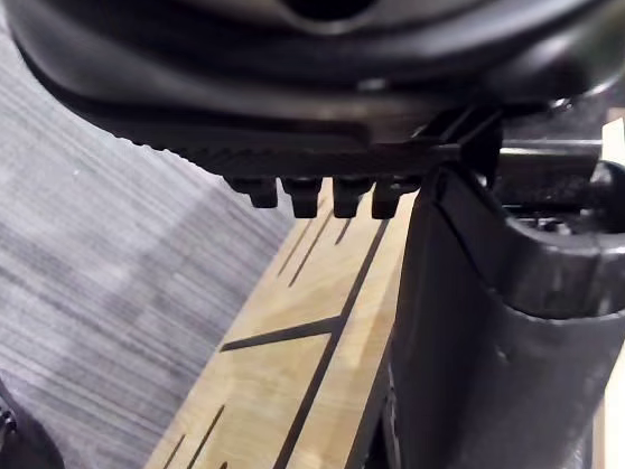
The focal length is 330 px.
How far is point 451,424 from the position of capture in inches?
2.25

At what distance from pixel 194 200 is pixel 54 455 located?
19.48 inches

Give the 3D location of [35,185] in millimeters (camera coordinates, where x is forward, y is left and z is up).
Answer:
(612, 482, 84)

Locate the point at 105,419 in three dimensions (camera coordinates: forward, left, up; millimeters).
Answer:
(566, 349, -313)

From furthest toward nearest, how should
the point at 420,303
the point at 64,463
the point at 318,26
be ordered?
the point at 64,463 → the point at 420,303 → the point at 318,26

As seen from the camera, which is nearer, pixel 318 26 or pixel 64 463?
pixel 318 26

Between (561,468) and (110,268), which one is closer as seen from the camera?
(561,468)

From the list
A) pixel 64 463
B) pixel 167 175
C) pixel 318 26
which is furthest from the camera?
pixel 167 175

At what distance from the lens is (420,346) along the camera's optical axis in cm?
6.3

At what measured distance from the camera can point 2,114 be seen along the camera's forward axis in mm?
615

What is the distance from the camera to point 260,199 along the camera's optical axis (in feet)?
0.378

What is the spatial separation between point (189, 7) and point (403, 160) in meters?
0.040

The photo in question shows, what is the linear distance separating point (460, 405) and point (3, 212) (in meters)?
0.756

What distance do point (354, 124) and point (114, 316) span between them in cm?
69.0

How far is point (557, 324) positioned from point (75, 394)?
2.341 ft

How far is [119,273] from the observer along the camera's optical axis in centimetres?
63.8

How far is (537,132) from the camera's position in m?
0.048

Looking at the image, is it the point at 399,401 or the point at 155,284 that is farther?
the point at 155,284

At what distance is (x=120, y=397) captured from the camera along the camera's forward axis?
23.02 inches

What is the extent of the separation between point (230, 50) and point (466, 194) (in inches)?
1.57

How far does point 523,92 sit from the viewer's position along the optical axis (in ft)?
0.151

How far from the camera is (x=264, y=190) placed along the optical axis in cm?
10.9

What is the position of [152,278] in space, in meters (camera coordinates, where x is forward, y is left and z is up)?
(0.662, 0.309, -0.086)
